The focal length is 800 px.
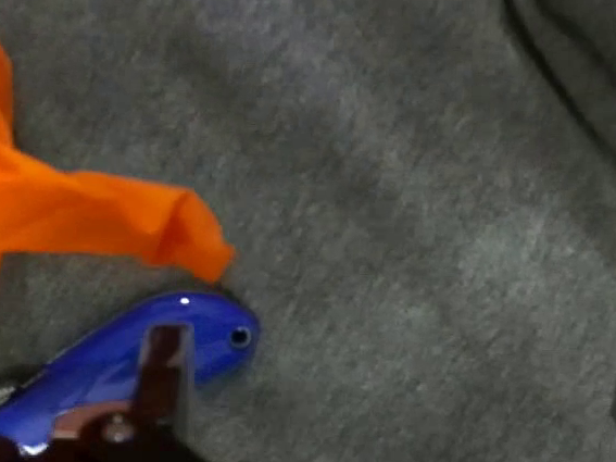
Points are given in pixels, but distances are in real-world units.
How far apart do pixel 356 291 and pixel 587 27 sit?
0.098 m

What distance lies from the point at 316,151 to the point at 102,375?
0.087 meters

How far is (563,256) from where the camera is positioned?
0.826ft

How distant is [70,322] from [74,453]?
12.0cm

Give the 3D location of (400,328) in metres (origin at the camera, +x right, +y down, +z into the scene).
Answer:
(0.028, 0.030, 0.246)

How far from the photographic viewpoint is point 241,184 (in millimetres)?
228

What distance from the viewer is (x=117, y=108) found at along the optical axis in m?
0.217

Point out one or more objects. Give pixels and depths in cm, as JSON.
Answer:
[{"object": "blue cutter", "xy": [89, 356], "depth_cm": 21.8}]

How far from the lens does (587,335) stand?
0.848 ft

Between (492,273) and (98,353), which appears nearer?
(98,353)

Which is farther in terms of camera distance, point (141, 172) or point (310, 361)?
point (310, 361)

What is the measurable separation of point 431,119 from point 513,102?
0.081 ft

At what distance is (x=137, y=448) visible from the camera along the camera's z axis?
0.109 metres

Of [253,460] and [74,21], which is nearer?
[74,21]

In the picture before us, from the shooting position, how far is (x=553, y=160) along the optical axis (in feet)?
0.802

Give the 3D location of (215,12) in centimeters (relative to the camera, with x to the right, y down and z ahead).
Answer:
(-2.5, -5.9, 21.7)

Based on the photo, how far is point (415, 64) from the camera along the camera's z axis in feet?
0.757

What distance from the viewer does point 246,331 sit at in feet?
0.753
